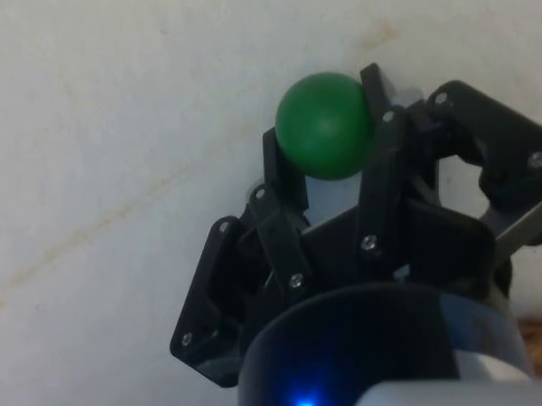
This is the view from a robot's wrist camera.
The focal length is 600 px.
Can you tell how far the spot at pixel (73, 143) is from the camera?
30.9 cm
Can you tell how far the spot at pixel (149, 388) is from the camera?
37.4 cm
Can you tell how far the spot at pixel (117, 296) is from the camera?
34.7 cm
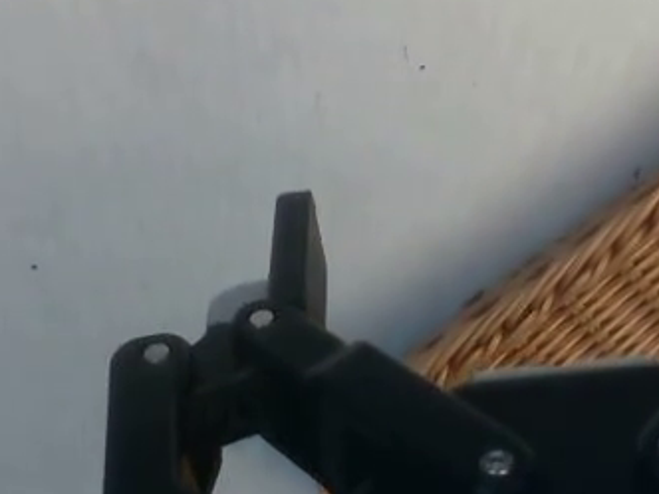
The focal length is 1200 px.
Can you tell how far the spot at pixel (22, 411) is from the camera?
51.1 cm
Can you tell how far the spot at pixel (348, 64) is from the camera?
44.7 cm
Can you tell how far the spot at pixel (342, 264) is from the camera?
48.1 cm
